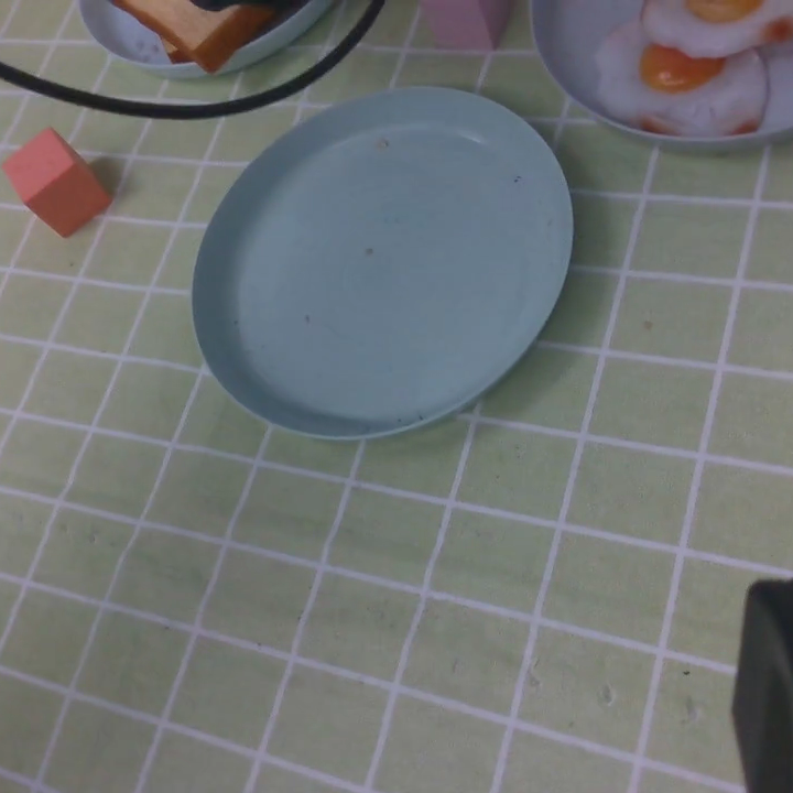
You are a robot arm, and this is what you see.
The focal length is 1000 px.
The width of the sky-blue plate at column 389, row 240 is 18.5 cm.
